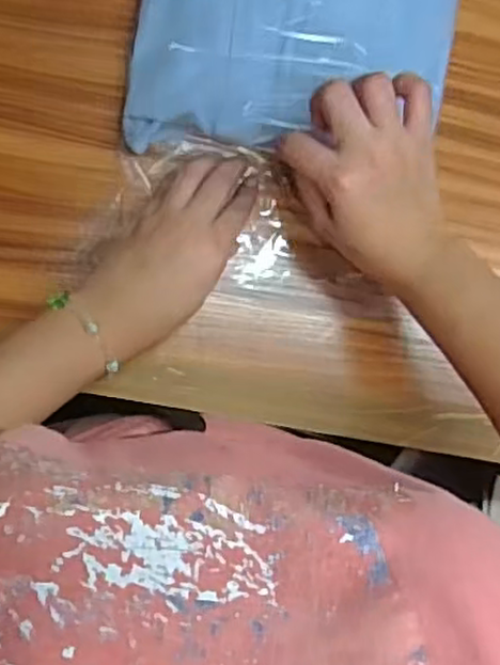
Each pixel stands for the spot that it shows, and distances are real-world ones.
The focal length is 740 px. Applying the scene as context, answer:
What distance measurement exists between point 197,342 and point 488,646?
0.33 meters

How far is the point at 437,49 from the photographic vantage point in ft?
1.70

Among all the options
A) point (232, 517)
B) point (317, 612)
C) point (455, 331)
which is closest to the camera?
point (317, 612)

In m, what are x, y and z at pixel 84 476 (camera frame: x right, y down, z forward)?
(-0.057, 0.050, 0.248)

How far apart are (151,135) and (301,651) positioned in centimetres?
36.2

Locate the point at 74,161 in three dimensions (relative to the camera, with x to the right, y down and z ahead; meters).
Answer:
(-0.118, -0.112, 0.503)

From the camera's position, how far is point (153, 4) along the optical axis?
488 millimetres

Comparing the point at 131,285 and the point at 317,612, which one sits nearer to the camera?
the point at 317,612

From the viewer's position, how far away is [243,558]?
0.24 meters

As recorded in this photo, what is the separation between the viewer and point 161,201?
1.556 feet

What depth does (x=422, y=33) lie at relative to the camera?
511 mm

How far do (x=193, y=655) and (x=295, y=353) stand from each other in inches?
12.99

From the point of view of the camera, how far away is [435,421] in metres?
0.53

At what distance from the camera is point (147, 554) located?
22.4 centimetres

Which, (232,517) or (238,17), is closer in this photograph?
(232,517)

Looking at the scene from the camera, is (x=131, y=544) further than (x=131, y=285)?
No

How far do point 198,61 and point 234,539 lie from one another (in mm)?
342

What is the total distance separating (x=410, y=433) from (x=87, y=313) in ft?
0.81

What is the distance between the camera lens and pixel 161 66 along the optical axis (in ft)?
1.59

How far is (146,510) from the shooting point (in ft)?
0.78

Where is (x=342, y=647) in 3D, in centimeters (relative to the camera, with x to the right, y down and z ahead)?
(2.7, 9.4, 21.2)

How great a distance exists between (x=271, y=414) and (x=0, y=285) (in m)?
0.20

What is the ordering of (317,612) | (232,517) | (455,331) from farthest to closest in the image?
(455,331) > (232,517) > (317,612)
